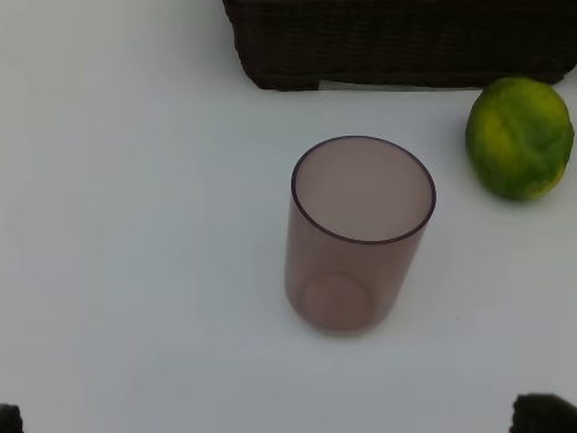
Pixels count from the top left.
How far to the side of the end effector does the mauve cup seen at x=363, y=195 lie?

right 57 millimetres

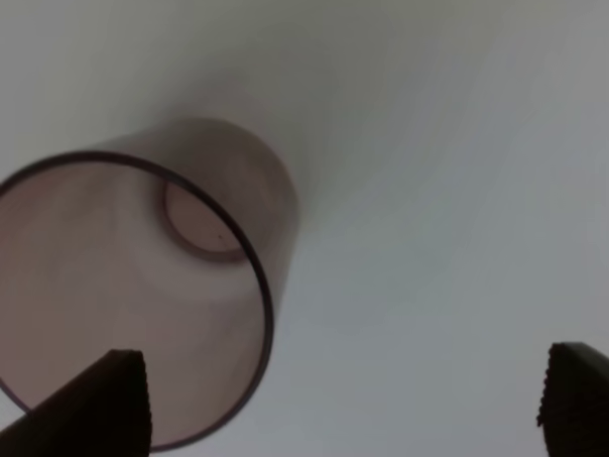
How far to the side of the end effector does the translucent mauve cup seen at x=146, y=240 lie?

left 70 millimetres

